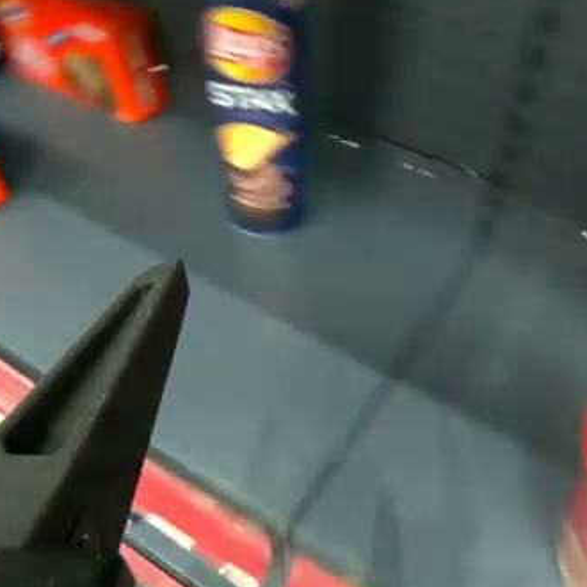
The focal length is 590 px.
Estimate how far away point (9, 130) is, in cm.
54.5
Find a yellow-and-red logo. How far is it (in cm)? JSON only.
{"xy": [246, 38], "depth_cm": 35.6}
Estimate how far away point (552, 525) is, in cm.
34.7
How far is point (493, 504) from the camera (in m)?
0.351
